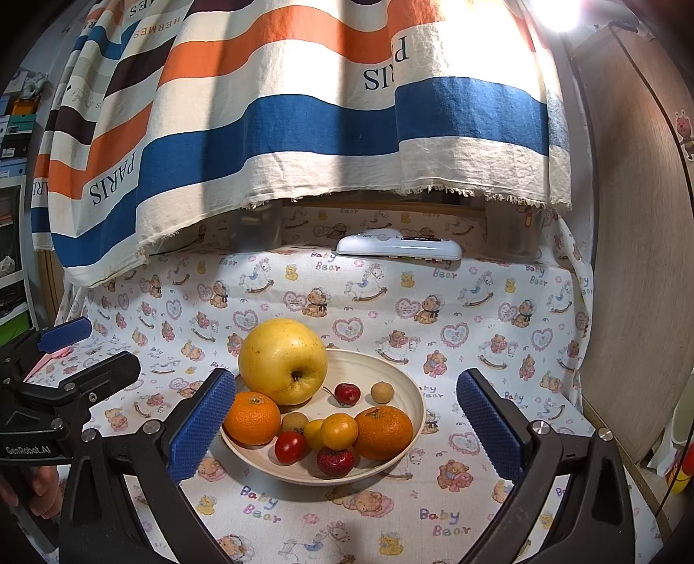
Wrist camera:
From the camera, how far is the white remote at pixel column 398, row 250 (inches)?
11.1 inches.
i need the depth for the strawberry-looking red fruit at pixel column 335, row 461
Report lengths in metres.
0.166 metres.
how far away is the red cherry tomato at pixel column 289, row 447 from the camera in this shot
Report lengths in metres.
0.180 metres.
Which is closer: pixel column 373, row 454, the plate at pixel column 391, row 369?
Pixel column 373, row 454.
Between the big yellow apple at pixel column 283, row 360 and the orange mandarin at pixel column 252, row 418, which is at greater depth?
The big yellow apple.
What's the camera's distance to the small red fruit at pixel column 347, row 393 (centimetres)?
24.8 centimetres.
